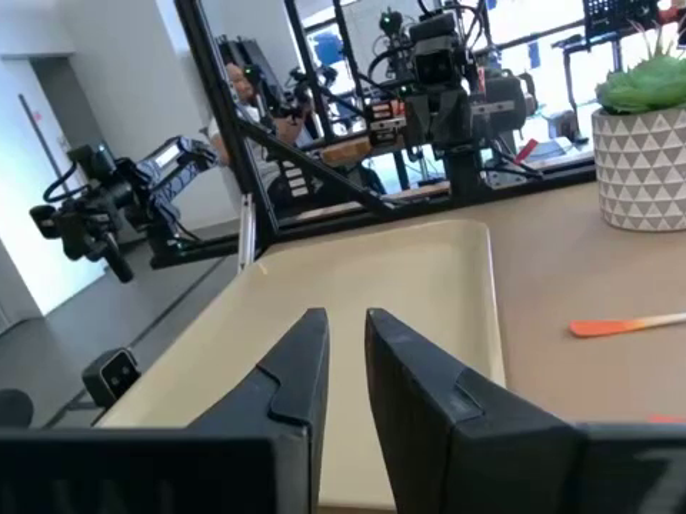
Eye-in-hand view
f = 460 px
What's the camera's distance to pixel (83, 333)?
3.42m
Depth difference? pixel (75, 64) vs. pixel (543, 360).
4.20m
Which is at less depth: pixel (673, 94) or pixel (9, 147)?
Pixel (673, 94)
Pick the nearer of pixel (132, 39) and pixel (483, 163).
Pixel (483, 163)
